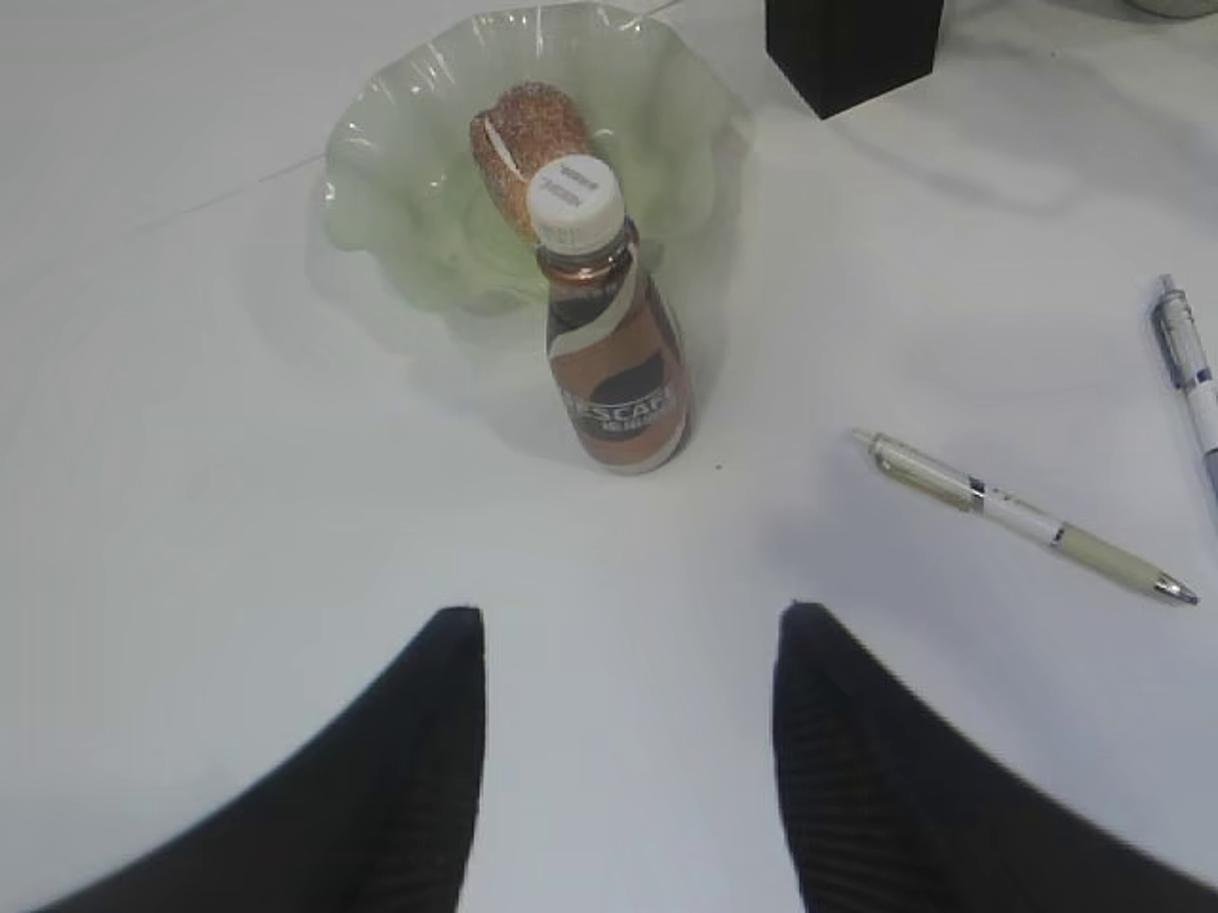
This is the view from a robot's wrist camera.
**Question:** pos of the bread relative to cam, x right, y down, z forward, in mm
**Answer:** (-41, -151, 474)

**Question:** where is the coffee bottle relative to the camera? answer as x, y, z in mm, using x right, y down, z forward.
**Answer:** (0, -35, 349)

